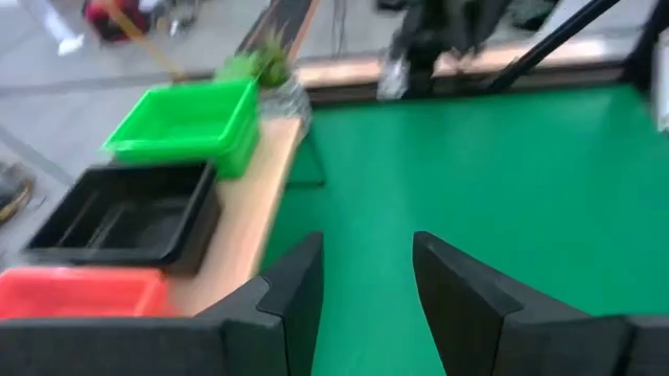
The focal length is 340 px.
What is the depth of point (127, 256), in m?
0.271
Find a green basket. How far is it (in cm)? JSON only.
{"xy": [191, 121], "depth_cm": 45.4}
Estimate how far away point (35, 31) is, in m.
4.027
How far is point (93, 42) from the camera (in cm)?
349.7
